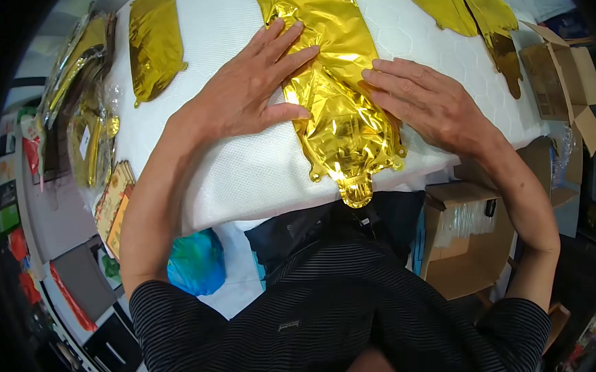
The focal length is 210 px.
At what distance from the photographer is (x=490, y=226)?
663 mm

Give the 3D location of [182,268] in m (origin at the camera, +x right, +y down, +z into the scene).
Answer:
(-0.472, 0.320, 0.715)

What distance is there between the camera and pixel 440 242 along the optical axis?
0.737 m

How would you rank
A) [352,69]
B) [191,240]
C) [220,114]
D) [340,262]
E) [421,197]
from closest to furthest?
[220,114]
[352,69]
[340,262]
[421,197]
[191,240]

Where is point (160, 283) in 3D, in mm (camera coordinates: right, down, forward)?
(-196, 131, 227)

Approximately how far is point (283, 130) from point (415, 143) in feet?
0.562

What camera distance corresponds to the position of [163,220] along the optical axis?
214 mm

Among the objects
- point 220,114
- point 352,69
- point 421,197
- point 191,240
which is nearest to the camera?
point 220,114

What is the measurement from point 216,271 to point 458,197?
3.507 ft

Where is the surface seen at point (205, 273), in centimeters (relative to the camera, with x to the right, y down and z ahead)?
(-40.8, 37.1, 80.1)

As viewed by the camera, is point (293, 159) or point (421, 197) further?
point (421, 197)

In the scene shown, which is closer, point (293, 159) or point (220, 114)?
point (220, 114)

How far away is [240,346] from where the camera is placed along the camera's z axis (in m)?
0.175

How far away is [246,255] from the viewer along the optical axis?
103.5cm

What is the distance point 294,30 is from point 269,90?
100mm

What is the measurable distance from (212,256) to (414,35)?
104.0 centimetres

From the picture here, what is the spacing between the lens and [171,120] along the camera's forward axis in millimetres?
202

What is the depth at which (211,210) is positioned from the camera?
286 mm

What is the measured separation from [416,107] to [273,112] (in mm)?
156

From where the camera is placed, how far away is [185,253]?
0.759 m

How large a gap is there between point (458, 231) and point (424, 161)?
0.747 metres

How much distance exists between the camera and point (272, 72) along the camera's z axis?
0.210 m

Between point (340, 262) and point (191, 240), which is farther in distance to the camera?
point (191, 240)
